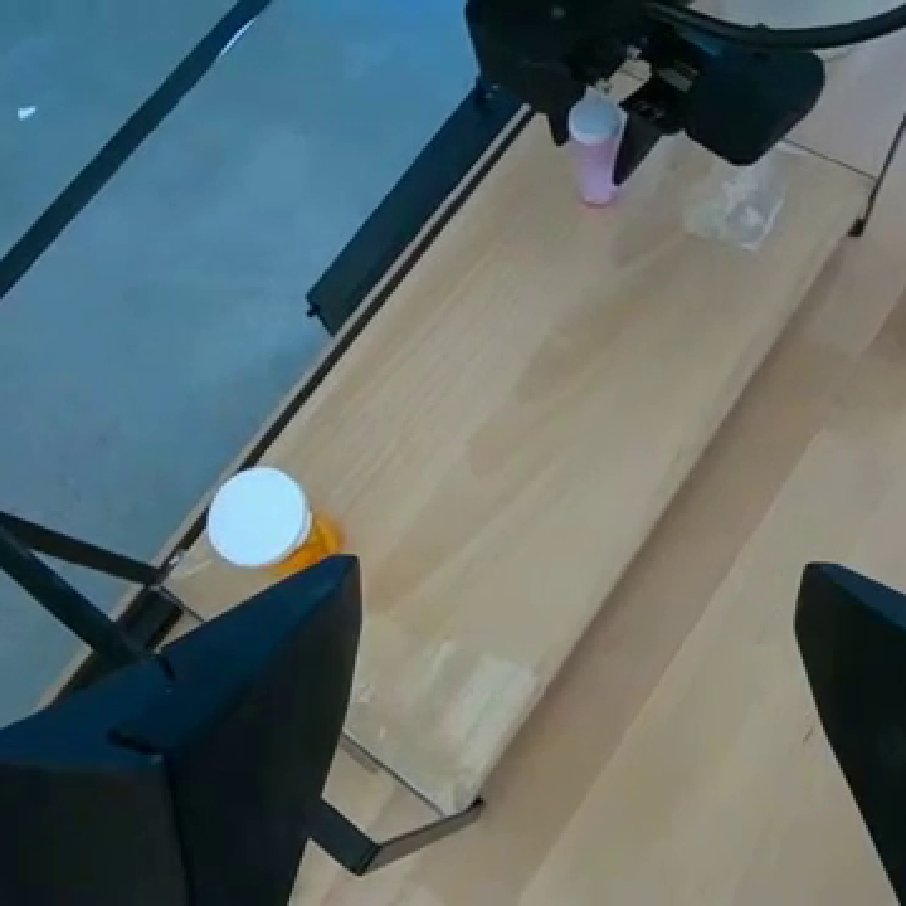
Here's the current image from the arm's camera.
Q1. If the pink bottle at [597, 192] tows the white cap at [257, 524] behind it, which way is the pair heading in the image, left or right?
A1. Right.

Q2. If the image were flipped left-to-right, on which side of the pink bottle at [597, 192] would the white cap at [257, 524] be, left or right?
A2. Right.

